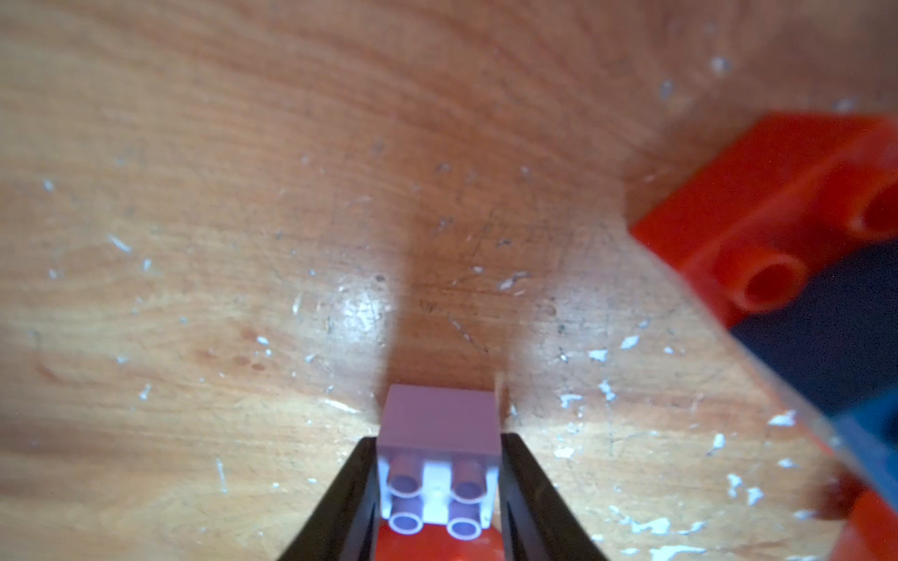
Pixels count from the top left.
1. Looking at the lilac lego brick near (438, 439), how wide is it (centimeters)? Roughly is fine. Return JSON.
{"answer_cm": 3}
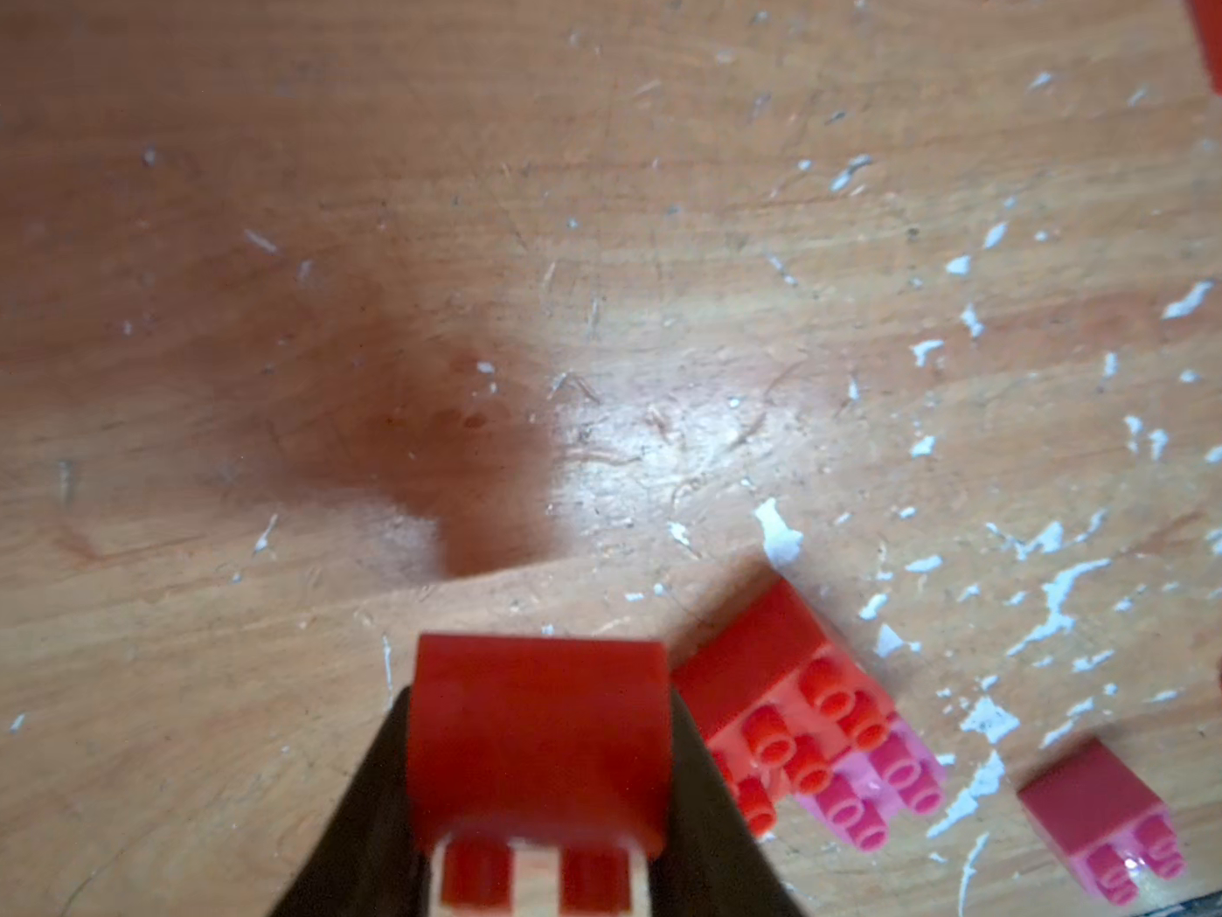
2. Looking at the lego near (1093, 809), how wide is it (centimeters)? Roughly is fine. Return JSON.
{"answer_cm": 3}
